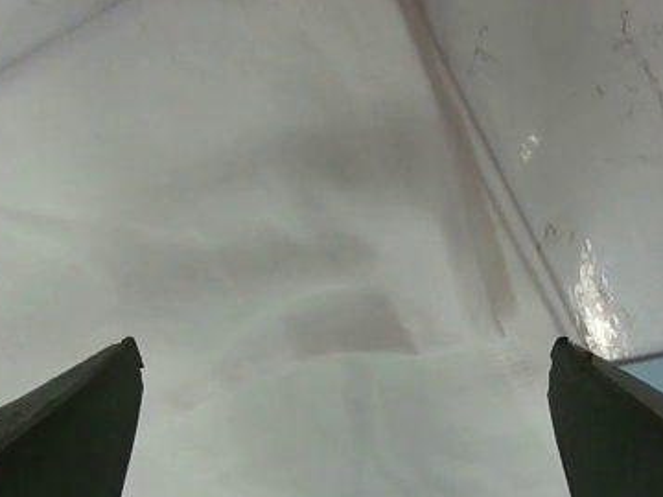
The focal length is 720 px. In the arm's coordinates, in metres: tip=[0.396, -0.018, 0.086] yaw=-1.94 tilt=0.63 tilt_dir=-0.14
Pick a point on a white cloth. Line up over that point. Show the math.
White cloth: at (221, 177)
Spot straight below the gripper: (384, 272)
Offset right in the image ≈ -0.049 m
Offset up in the image ≈ 0.029 m
Image right, in the arm's axes = (cos(yaw), sin(yaw)) = (cos(-1.94), sin(-1.94)) = (-0.361, -0.933)
Image up, in the arm's axes = (-sin(yaw), cos(yaw)) = (0.933, -0.361)
Move = offset right × image right + offset up × image up = -0.049 × (-0.361, -0.933) + 0.029 × (0.933, -0.361) = (0.045, 0.035) m
Target = tip + move = (0.396, -0.018) + (0.045, 0.035) = (0.441, 0.017) m
Distance to move = √(0.045² + 0.035²) = 0.057 m
Lined up to begin with (within 0.02 m)? 0.057 ≥ 0.02, so no
